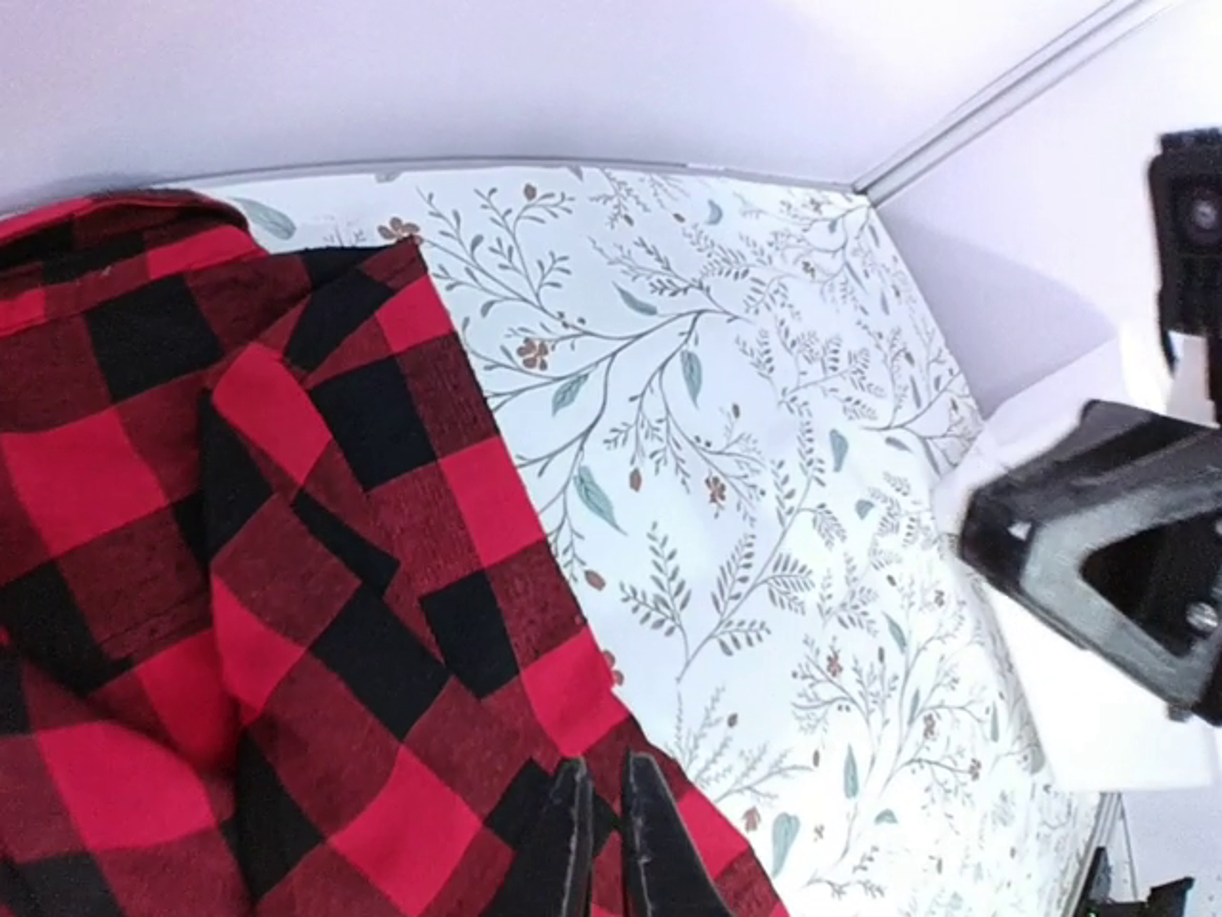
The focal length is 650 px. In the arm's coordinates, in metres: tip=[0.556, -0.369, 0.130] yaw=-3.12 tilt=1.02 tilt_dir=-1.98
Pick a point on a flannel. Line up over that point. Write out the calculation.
Flannel: pixel (302, 669)
Where the gripper would land: (415, 754)
Error right in the picture ≈ -0.035 m
Error up in the picture ≈ 0.020 m
Picture right, in the arm's axes = (cos(yaw), sin(yaw)) = (cos(-3.12), sin(-3.12)) = (-1.000, -0.022)
Picture up, in the arm's axes = (-sin(yaw), cos(yaw)) = (0.022, -1.000)
Move = error right * picture right + error up * picture up = -0.035 * (-1.000, -0.022) + 0.020 * (0.022, -1.000) = (0.035, -0.019) m
New position = tip + move = (0.556, -0.369) + (0.035, -0.019) = (0.591, -0.388) m
Distance to move = sqrt(0.035^2 + (-0.019)^2) = 0.040 m
Lined up before moving (within 0.02 m)? 0.040 >= 0.02, so no
